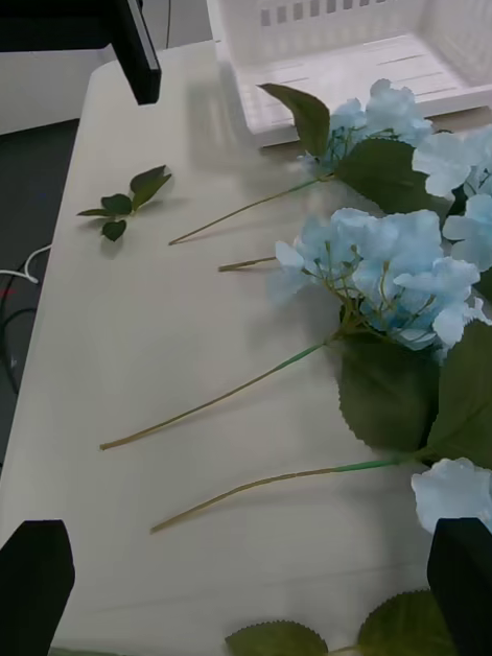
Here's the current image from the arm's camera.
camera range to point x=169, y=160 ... 55.5 cm
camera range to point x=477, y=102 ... 49.8 cm
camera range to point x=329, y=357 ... 35.0 cm
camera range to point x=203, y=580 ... 26.8 cm
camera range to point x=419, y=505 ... 19.4 cm
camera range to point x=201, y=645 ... 24.8 cm
